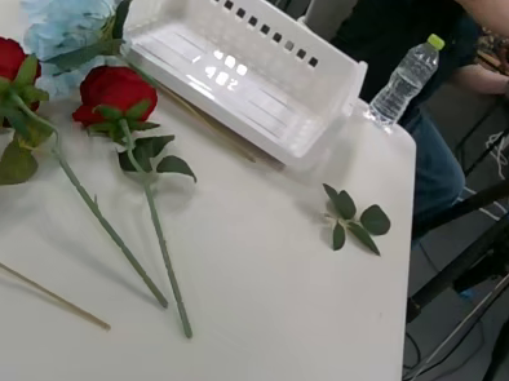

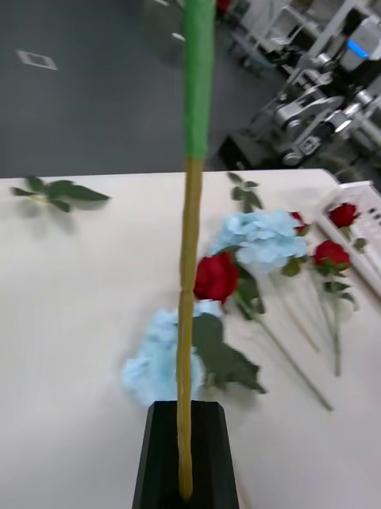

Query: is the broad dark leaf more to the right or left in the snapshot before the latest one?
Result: right
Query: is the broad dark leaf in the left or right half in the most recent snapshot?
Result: left
